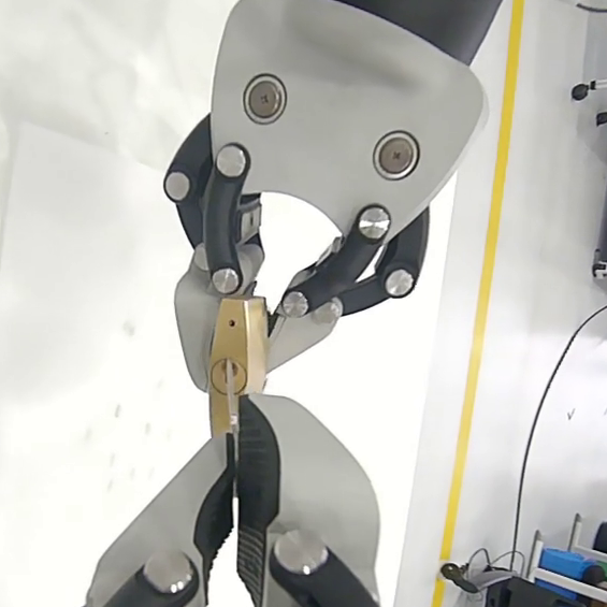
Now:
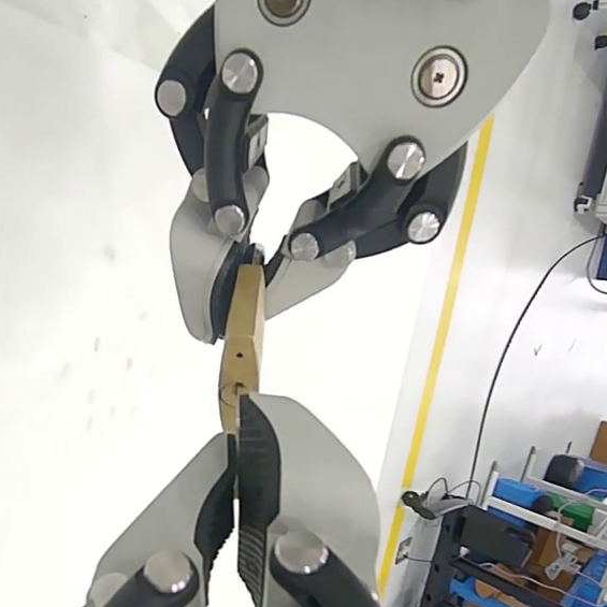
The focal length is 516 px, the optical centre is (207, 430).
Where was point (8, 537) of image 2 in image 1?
[33, 595]
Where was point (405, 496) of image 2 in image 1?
[444, 569]
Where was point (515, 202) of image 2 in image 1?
[531, 272]
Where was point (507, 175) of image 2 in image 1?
[521, 247]
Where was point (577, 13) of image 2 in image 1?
[575, 94]
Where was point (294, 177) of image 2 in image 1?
[299, 257]
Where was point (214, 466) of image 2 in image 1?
moved
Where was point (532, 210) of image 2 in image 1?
[550, 278]
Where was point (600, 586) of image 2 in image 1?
out of view
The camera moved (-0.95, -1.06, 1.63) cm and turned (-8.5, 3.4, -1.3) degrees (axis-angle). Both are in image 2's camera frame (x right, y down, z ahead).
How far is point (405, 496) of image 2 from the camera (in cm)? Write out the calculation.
In image 1: (444, 569)
Lens distortion: small
Corrected for the turn = (444, 569) rotated by (8.5, -3.4, 1.3) degrees = (400, 492)
Disparity in x = 400 - 405 = -5 px, too small to triangulate
Depth by eye ~ 220.4 cm
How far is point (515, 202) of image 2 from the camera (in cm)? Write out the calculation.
In image 1: (531, 272)
Lens distortion: too large to triangulate
Depth by eye ~ 219.9 cm
